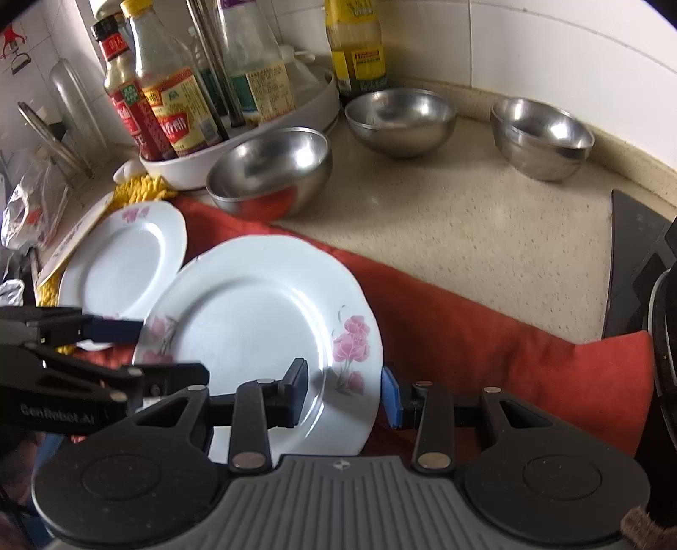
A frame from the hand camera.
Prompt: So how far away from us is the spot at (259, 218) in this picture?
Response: Around 253 millimetres

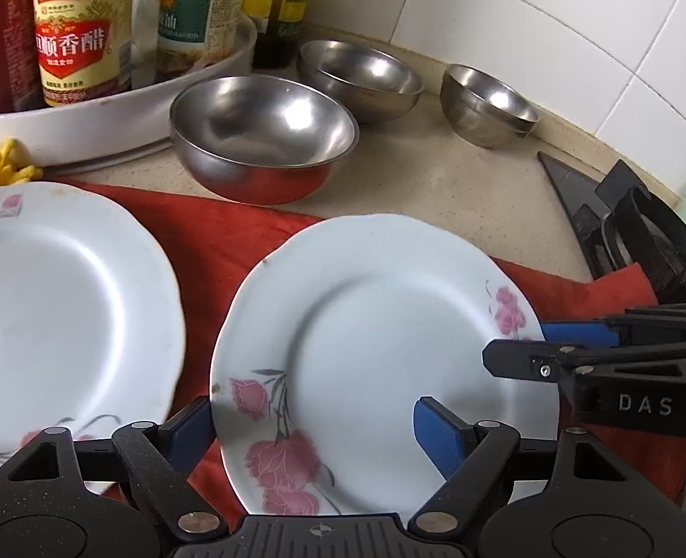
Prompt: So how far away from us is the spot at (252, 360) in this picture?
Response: Around 146 millimetres

